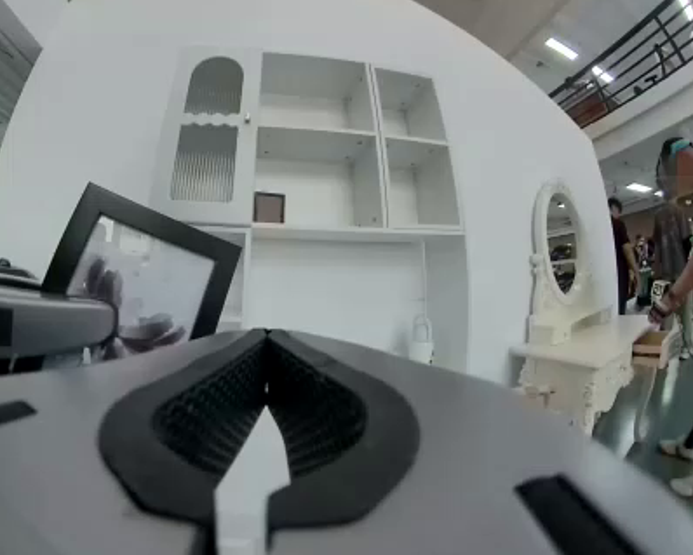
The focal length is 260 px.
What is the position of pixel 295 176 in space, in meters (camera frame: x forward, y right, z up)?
(0.937, -0.186, 0.380)

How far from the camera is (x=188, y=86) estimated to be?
0.57m

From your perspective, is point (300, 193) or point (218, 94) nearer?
point (218, 94)

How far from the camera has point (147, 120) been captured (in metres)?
0.74

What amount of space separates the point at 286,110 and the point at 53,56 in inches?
57.15

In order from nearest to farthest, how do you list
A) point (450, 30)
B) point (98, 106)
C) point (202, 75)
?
point (202, 75) → point (98, 106) → point (450, 30)

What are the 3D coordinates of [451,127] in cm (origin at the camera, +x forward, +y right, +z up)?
(119.3, 56.5, 70.5)

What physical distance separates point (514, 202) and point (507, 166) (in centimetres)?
19.9

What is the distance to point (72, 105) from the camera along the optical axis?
1.972 feet

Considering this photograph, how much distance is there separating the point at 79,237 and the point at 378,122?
0.89 metres

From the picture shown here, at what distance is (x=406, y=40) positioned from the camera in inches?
45.08

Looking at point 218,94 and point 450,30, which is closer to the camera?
point 218,94

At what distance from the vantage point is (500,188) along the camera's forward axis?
1277 millimetres

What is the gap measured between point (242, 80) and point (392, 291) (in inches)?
37.04

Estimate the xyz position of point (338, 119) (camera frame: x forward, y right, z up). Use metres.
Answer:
(0.985, -0.005, 0.655)

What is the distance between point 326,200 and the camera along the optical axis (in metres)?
0.98

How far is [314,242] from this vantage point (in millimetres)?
983

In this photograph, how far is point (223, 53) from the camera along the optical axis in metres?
0.60

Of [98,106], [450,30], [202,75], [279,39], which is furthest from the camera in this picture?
[450,30]

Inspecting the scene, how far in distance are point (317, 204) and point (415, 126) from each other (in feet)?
1.81

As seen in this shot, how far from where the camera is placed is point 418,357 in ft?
3.14

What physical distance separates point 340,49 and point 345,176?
2.352 ft

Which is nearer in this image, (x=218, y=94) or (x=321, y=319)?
(x=218, y=94)
